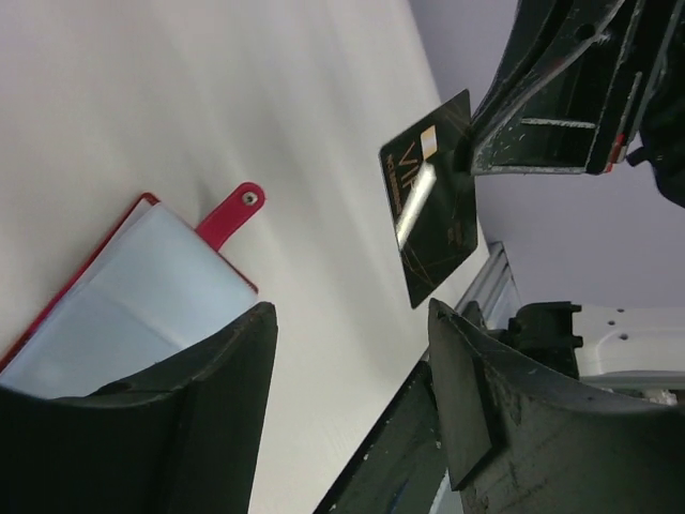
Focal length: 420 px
With a depth crop keeping only points farther than some threshold, which of the VIP credit card at (443, 236) or the red strap at (246, 200) could be kept while the other is removed? -> the red strap
In which direction, rightward or leftward from the camera, would a sideways sweep of the red strap at (246, 200) bring it into contact with the VIP credit card at (443, 236)? -> rightward
If the picture were gradually cropped from its left side, which of the VIP credit card at (443, 236) or the red strap at (246, 200) would survive longer? -> the VIP credit card
